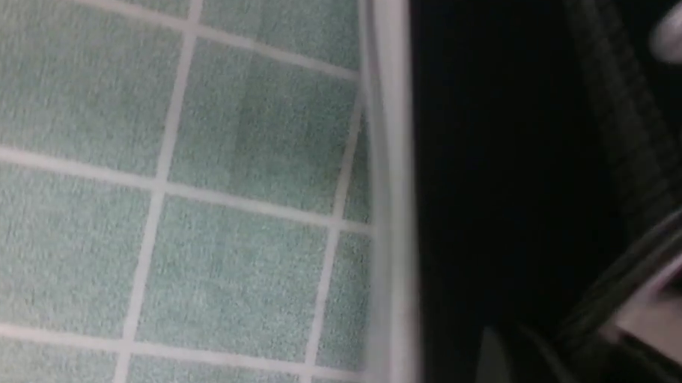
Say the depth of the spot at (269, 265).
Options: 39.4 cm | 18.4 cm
18.4 cm
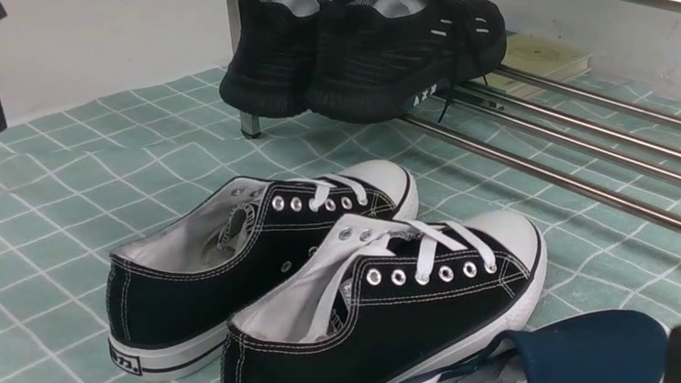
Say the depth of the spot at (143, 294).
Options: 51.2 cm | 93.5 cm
51.2 cm
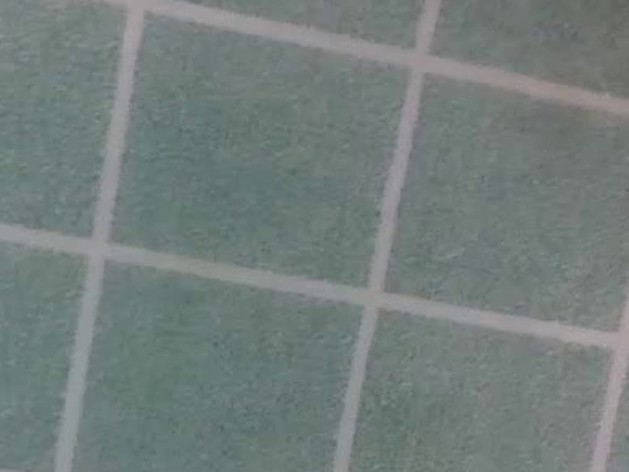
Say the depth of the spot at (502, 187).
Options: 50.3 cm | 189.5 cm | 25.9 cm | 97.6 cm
25.9 cm
